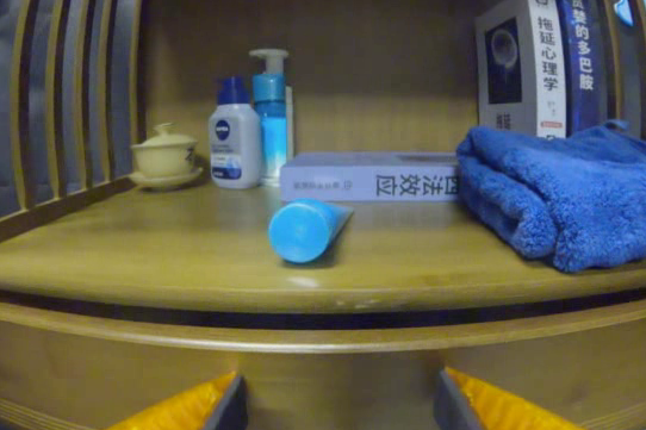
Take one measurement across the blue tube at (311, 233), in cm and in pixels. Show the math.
Actual size ≈ 3.5 cm
Opposite edges: (268, 223), (336, 240)
Size in the image = √((336 − 268)² + (240 − 223)²) = 70 px
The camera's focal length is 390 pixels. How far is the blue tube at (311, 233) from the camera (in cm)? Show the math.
Distance from the camera = focal length × actual size ÷ size in the image = 390 × 3.5 ÷ 70 = 19.5 cm
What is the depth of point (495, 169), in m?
0.245
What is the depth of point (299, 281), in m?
0.177
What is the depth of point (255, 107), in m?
0.397
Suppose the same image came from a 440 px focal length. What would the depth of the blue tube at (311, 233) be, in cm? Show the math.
Distance from the camera = focal length × actual size ÷ size in the image = 440 × 3.5 ÷ 70 = 22.0 cm
